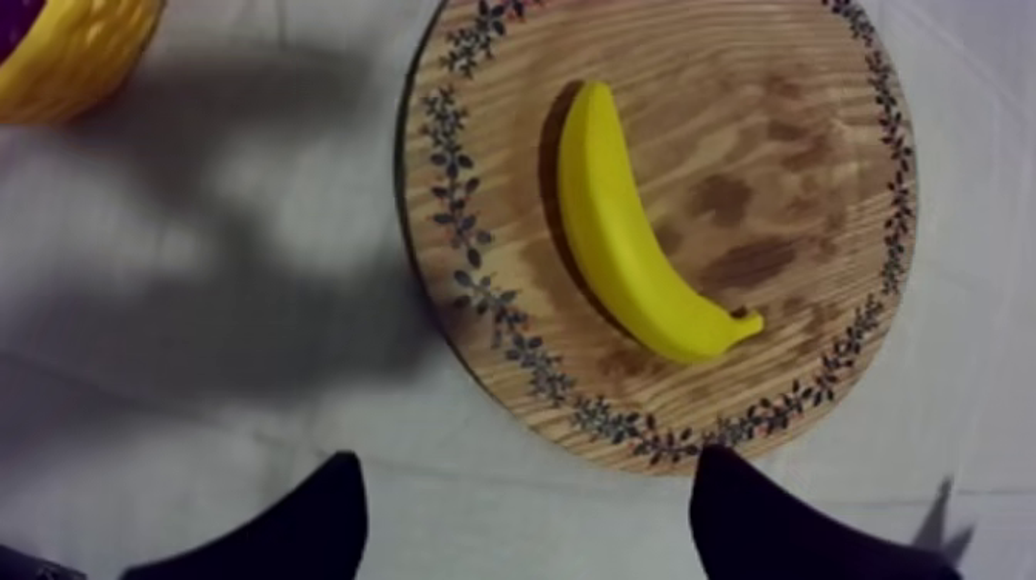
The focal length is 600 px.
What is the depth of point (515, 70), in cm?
27.6
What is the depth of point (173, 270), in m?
0.252
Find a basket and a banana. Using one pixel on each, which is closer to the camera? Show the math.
Basket: pixel (71, 56), depth ≈ 15.1 cm
Banana: pixel (625, 232), depth ≈ 26.7 cm
Compare the depths: 15.1 < 26.7
Closer: basket
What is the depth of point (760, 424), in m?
0.325
